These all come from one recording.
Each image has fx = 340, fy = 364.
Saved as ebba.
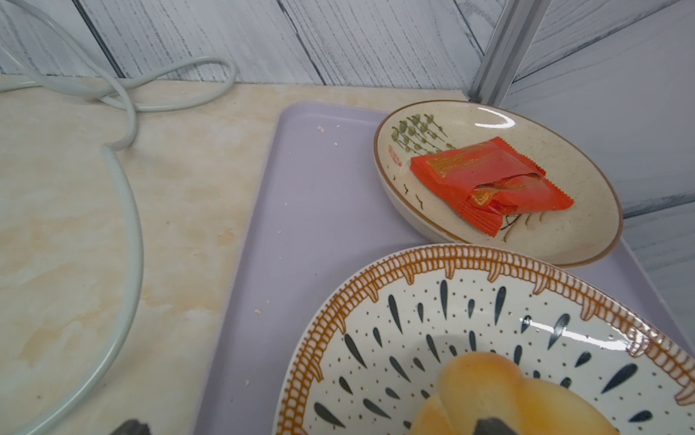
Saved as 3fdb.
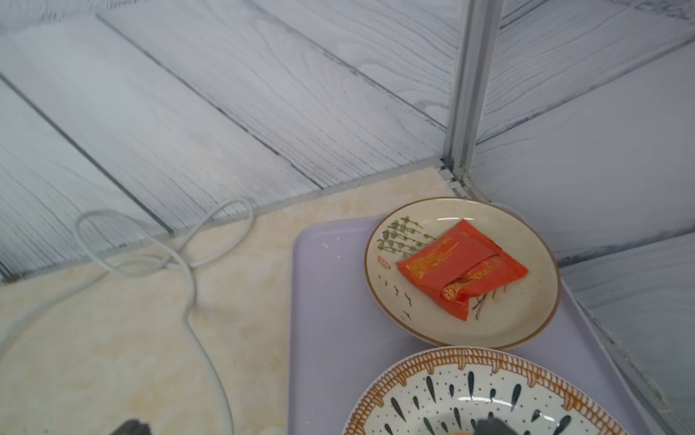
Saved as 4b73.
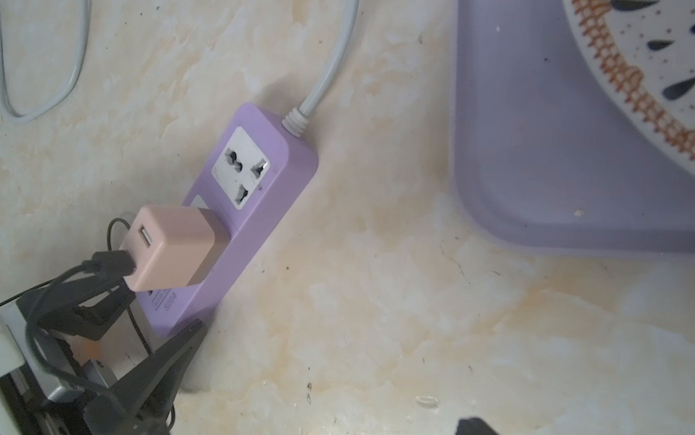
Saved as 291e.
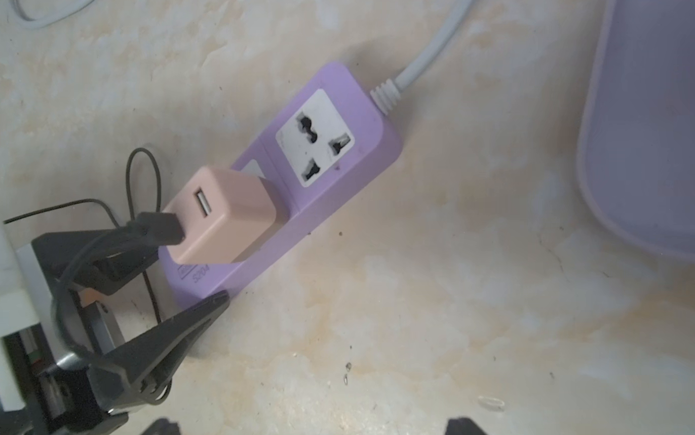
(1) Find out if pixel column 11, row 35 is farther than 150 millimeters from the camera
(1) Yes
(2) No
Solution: 1
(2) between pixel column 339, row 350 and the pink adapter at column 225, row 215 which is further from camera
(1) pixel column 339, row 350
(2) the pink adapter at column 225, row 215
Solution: 1
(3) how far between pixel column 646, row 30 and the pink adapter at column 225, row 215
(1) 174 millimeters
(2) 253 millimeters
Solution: 1
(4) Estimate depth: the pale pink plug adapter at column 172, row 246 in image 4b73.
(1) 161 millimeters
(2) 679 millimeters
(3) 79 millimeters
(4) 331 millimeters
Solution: 1
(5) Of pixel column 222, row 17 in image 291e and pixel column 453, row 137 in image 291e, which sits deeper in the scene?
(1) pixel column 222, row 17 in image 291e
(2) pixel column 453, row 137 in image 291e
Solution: 1
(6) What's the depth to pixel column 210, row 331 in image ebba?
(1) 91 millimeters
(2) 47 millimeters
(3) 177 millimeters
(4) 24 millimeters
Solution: 3
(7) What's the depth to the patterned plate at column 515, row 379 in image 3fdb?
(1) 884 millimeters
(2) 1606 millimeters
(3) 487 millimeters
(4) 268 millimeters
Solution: 4
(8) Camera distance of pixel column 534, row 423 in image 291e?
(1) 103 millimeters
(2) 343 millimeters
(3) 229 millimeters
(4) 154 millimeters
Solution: 4
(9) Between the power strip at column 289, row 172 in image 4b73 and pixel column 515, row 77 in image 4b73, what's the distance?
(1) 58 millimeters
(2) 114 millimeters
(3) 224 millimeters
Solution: 2
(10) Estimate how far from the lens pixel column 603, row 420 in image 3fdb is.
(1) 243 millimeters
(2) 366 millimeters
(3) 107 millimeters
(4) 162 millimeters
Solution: 1
